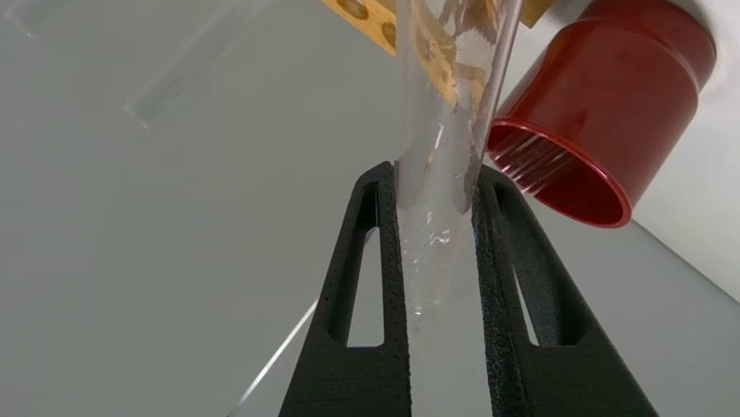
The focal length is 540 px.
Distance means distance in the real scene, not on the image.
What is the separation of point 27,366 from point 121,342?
72 mm

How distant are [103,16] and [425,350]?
0.383 metres

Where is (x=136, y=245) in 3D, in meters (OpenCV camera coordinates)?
(-0.187, 0.029, 0.435)

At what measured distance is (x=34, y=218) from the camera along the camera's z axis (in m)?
0.431

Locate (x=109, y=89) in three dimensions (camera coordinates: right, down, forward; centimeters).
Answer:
(-21.2, -9.7, 44.0)

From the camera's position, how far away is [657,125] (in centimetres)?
22.6

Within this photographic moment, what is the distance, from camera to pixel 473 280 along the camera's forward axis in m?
0.447

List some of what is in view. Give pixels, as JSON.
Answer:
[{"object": "clear tube", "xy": [447, 72]}]

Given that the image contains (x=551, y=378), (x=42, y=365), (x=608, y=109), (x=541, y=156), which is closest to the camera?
(x=551, y=378)

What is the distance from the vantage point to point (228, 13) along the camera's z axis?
17.66 inches

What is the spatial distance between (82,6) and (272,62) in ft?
0.530

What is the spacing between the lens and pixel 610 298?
0.455 meters

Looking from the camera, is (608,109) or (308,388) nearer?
(308,388)

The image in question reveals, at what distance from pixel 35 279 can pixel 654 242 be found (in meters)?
0.516

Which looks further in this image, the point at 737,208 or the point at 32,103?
the point at 32,103

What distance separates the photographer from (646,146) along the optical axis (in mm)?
224

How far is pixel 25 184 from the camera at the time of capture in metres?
0.432

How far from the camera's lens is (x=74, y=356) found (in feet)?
1.401
